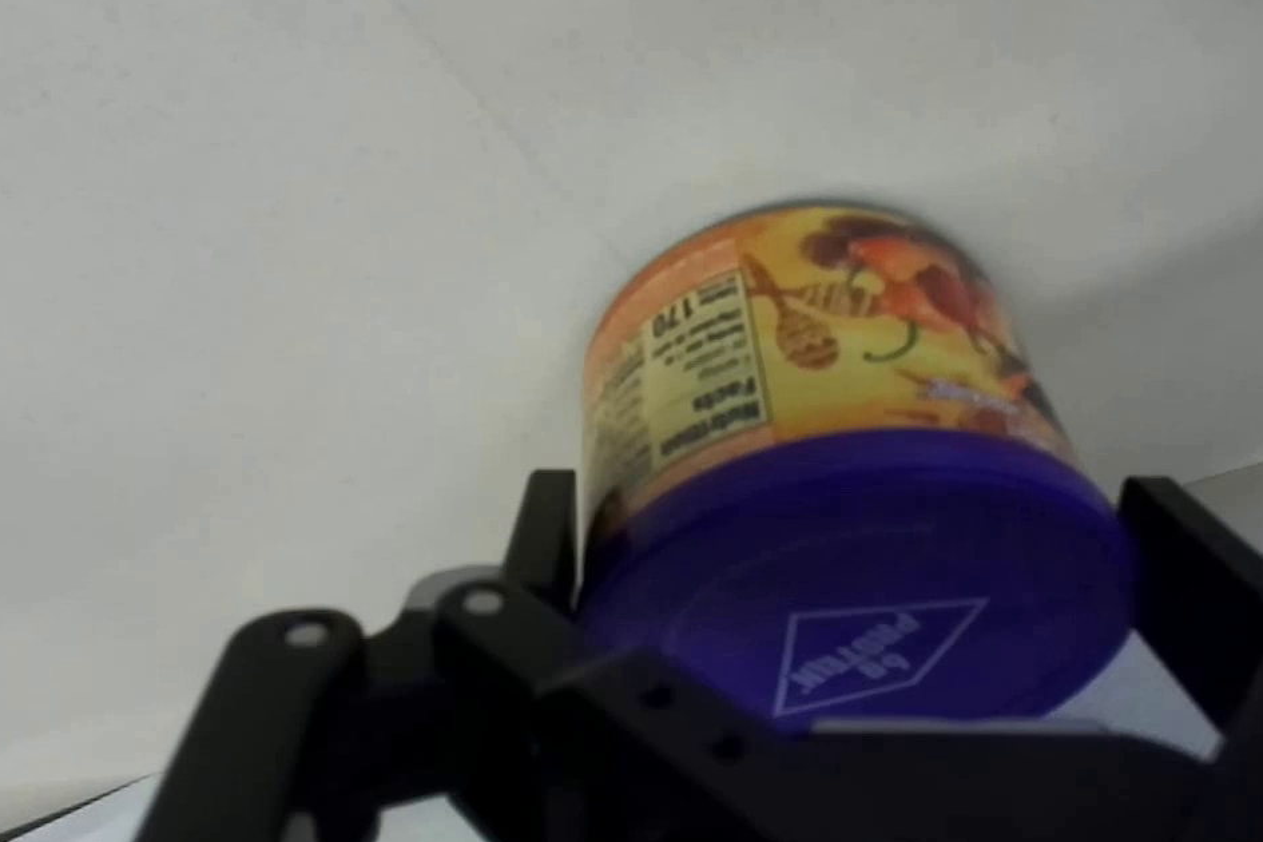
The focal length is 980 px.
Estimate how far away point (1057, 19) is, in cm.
15.1
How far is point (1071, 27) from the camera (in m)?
0.15
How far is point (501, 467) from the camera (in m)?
0.22
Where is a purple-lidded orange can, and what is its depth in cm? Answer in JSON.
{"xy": [852, 468], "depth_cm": 12.9}
